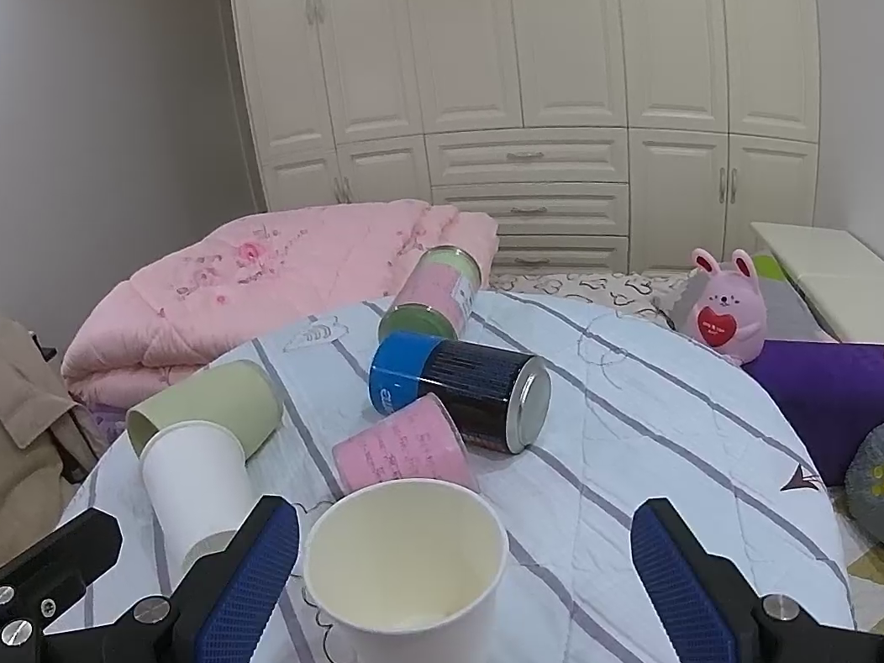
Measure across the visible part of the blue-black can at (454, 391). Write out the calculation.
Real size ≈ 12.1 cm
Edge pixels: (370, 375), (547, 409)
Apparent size = √((547 − 370)² + (409 − 375)²) = 180 px
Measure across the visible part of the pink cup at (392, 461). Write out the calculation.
Real size ≈ 6.8 cm
Edge pixels: (341, 478), (461, 439)
Apparent size = √((461 − 341)² + (478 − 439)²) = 126 px
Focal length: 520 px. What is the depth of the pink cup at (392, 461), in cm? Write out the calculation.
Depth = focal length × real size / apparent size = 520 × 6.8 / 126 = 28.1 cm
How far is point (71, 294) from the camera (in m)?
2.017
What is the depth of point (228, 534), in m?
0.232
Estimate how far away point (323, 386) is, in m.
0.426
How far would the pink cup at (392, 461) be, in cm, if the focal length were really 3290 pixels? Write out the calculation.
Depth = focal length × real size / apparent size = 3290 × 6.8 / 126 = 177.6 cm
